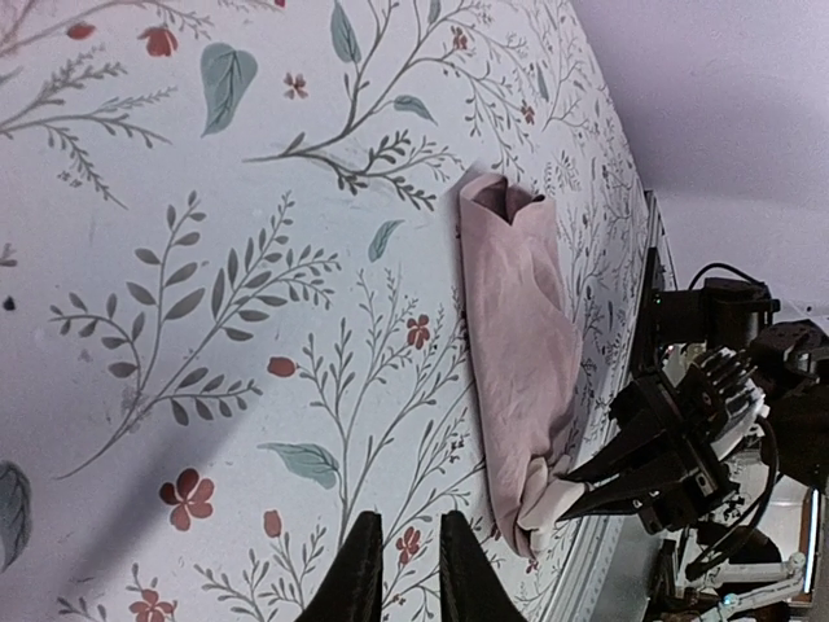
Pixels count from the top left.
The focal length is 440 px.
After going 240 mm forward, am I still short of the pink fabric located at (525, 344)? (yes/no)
No
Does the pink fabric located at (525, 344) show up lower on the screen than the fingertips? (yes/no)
No
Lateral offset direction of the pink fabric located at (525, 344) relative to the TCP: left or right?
Right
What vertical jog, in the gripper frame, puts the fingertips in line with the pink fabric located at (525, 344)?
Down by 26 mm
